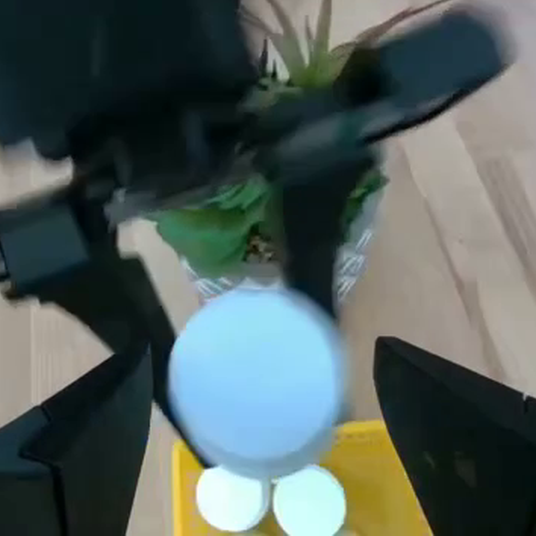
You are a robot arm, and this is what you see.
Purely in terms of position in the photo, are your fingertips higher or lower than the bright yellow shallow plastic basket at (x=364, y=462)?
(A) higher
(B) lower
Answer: A
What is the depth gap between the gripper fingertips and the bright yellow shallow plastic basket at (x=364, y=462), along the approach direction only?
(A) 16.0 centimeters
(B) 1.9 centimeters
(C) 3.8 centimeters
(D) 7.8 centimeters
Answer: A
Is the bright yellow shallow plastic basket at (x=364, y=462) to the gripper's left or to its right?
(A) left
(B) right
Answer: B
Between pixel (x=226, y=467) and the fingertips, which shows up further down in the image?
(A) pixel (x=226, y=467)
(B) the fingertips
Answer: A
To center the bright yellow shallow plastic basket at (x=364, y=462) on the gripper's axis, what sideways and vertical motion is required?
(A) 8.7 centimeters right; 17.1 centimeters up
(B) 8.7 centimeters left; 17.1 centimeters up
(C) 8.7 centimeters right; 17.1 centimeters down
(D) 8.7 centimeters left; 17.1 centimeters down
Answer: C
